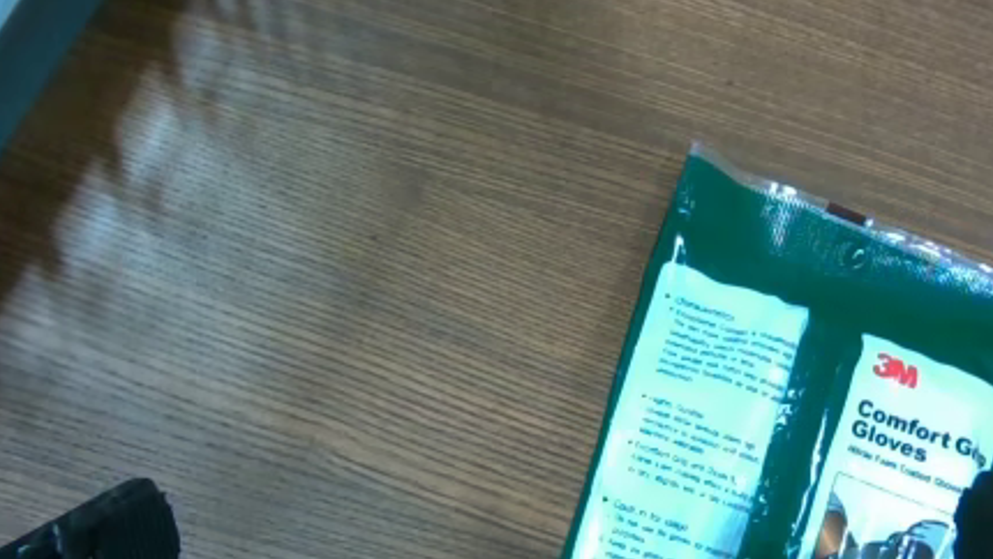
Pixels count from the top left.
Figure out the distance from the fingertips to the green glove pack.
Answer:
164 mm.
